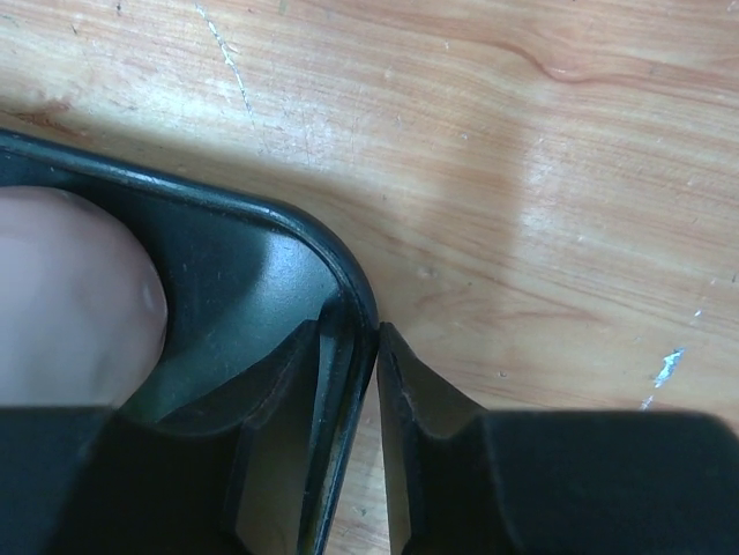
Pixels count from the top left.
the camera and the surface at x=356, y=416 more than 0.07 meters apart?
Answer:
Yep.
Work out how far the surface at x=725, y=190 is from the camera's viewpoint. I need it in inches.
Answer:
4 inches or so.
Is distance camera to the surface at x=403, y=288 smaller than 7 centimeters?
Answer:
Nope.
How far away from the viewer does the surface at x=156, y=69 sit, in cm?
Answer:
Estimated at 14 centimeters.
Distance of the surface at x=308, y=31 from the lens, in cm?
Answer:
The depth is 12 centimeters.
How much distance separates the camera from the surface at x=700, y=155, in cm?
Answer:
The depth is 11 centimeters.
